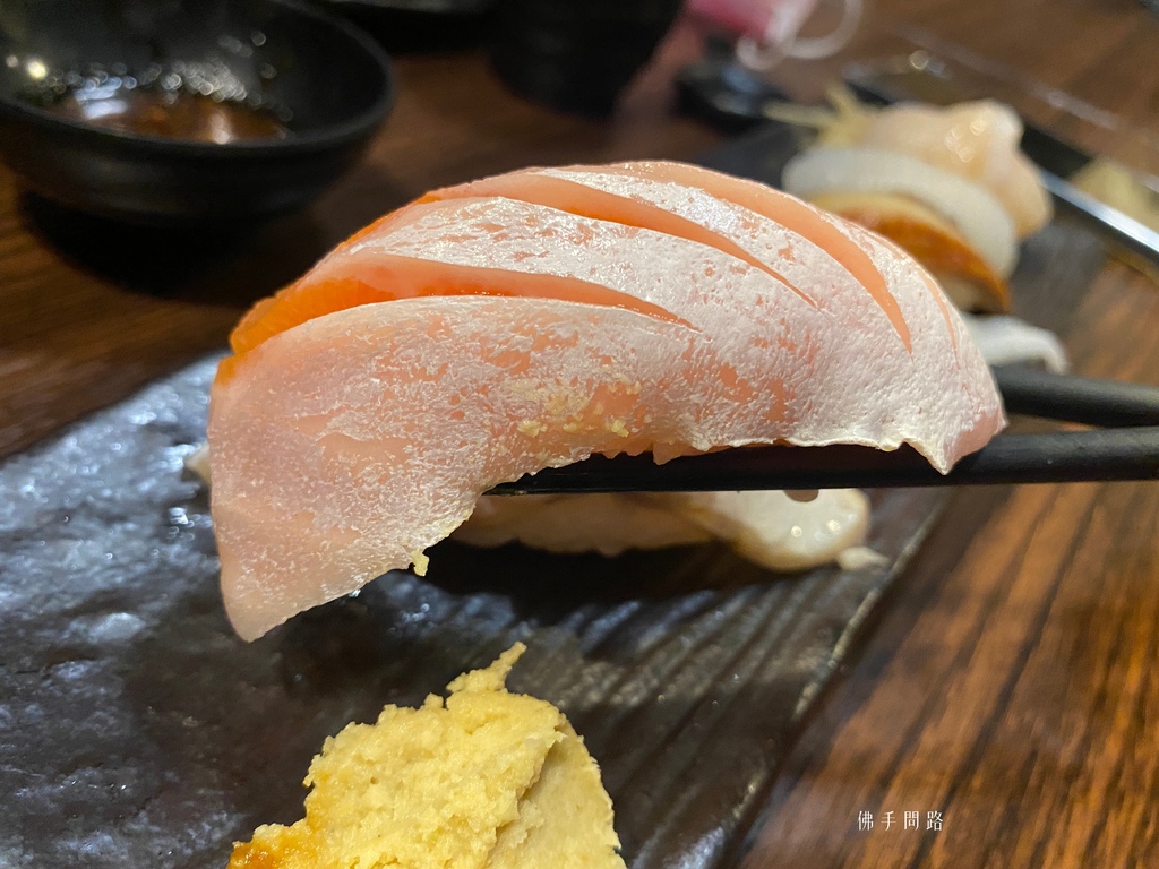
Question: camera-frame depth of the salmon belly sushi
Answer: 9.0cm.

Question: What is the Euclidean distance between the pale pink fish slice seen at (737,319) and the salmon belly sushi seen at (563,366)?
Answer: My estimate is 1.7cm.

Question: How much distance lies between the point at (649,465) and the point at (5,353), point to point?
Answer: approx 7.2cm

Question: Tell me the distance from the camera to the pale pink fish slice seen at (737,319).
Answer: The depth is 9.4cm.

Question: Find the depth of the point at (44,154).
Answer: It's about 11.1cm away.

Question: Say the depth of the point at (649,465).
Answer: Depth: 9.9cm.

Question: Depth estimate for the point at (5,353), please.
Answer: Roughly 11.3cm.

